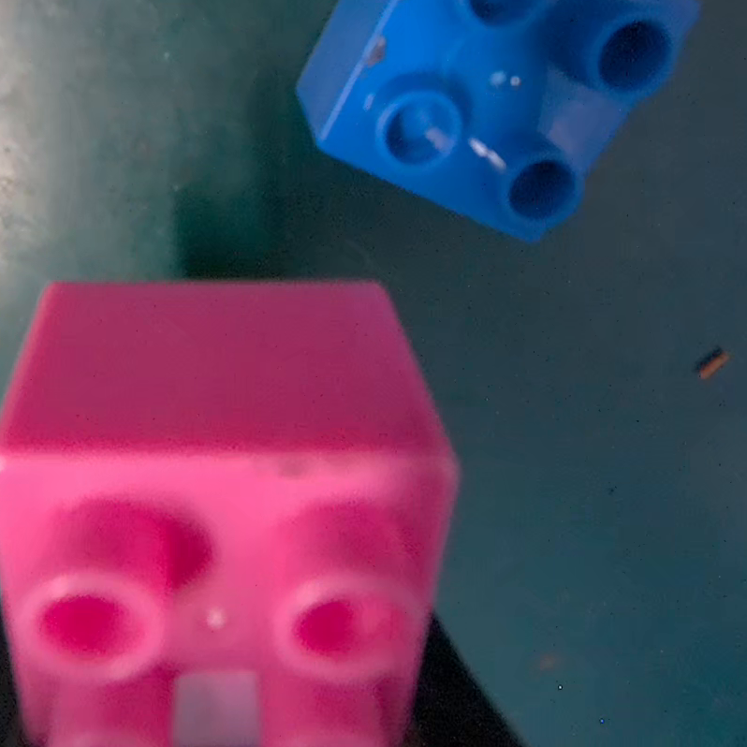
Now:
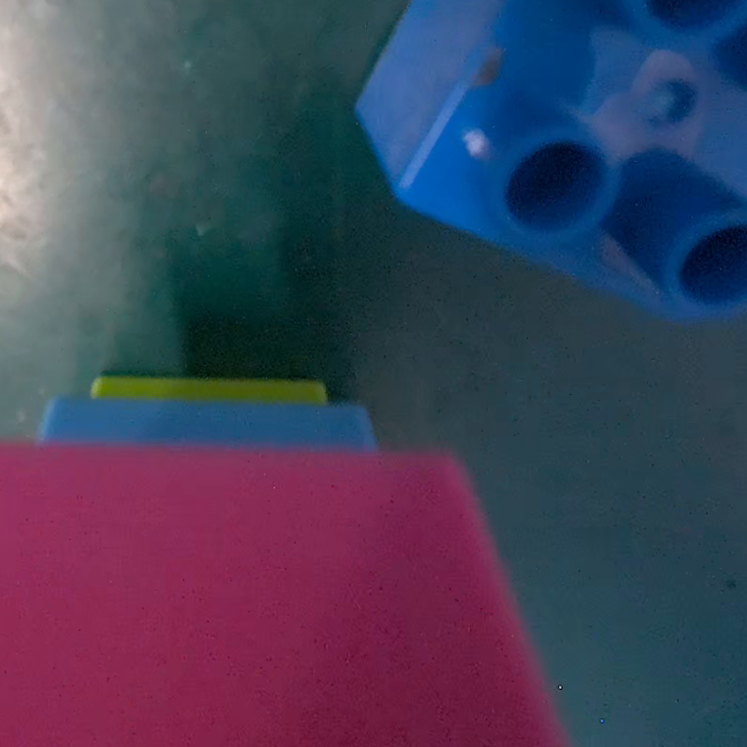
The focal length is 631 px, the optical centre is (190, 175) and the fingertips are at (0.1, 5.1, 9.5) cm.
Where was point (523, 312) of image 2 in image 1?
[430, 253]
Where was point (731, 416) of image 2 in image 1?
[598, 341]
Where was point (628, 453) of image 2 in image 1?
[520, 373]
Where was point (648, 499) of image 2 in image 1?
[539, 414]
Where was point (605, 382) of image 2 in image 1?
[497, 312]
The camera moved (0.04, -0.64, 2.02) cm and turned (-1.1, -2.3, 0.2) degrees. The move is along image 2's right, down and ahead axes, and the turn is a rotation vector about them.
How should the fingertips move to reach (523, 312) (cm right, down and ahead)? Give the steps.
In image 1: (430, 253)
Lens distortion: small
With the camera's turn undone = (430, 253) rotated by (1.1, 2.3, -0.2) degrees = (459, 241)
Parallax in y = 241 − 312 = -71 px
Pixels from centre = 241 − 175 = 66 px
Depth = (focal length × move down − pixels from centre × move ahead) / parallax = (631 × (-0.64) − 66 × 2.02) / (-71) = (-403.84 − 133.32) / (-71) = -537.16 / (-71) = 7.6 cm
Right of the camera = (x − centre x) × depth / focal length = (523 − 190) × 7.6 / 631 = 4.0 cm
Down from the camera = (y − centre y) × depth / focal length = (312 − 175) × 7.6 / 631 = 1.7 cm
Offset = (right, down, depth) − fingertips = (4.0, 1.7, 7.6) − (0.1, 5.1, 9.5) = (3.9, -3.4, -1.9) cm
Would closing now pinch that exact spot? no
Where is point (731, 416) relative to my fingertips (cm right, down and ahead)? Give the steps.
In image 1: (598, 341)
Lens distortion: small
With the camera's turn undone = (598, 341) rotated by (1.1, 2.3, -0.2) degrees = (633, 331)
Parallax in x = 633 − 731 = -98 px
Pixels from centre = 633 − 190 = 443 px
Depth = (focal length × move right − pixels from centre × move ahead) / parallax = (631 × 0.04 − 443 × 2.02) / (-98) = (25.24 − 894.86) / (-98) = -869.62 / (-98) = 8.9 cm
Right of the camera ≈ 7.6 cm
Down from the camera ≈ 3.2 cm
Offset = (right, down, depth) − fingertips = (7.6, 3.2, 8.9) − (0.1, 5.1, 9.5) = (7.5, -1.9, -0.6) cm
Would closing now pinch that exact spot? no
